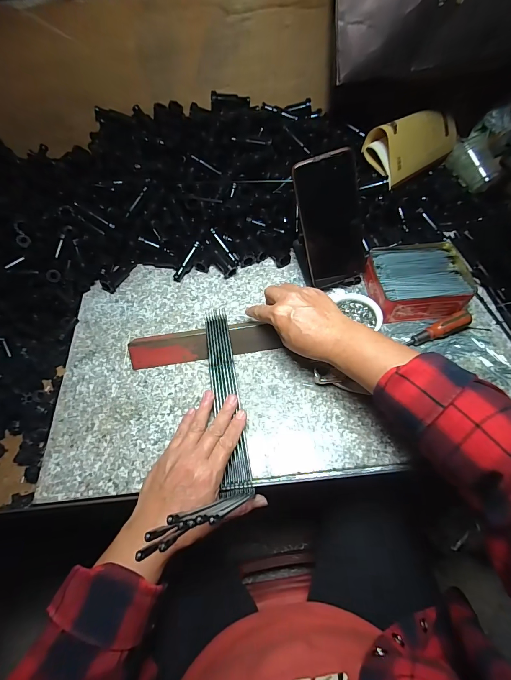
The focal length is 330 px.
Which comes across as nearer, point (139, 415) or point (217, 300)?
point (139, 415)

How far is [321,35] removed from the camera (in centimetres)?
52.4

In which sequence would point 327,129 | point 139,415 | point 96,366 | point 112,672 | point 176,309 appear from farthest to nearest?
point 327,129, point 176,309, point 96,366, point 139,415, point 112,672

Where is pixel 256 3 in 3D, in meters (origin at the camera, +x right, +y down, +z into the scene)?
(0.001, -0.503, 0.491)

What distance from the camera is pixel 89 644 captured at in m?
0.261

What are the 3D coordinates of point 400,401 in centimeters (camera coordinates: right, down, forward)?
(13.1, 5.5, 29.6)

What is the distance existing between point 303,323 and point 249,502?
20.3 centimetres

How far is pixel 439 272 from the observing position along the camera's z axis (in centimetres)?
46.5

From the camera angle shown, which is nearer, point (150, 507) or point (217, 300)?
point (150, 507)

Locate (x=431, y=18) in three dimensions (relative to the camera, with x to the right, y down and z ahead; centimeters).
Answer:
(22.9, -42.1, 42.9)

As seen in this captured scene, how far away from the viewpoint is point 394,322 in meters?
0.456

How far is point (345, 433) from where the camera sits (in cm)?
37.9

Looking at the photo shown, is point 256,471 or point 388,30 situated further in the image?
point 388,30

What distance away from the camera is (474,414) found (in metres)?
0.260

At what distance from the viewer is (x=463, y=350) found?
0.429 metres

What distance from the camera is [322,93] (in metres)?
0.579

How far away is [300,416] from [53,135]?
669 mm

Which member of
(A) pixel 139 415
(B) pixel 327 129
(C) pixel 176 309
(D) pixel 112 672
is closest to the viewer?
(D) pixel 112 672

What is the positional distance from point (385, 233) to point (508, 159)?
0.267 m

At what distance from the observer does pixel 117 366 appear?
1.462 feet

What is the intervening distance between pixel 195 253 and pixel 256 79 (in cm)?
32.5

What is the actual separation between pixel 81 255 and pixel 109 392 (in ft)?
0.771

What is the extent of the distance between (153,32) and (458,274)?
0.580 metres
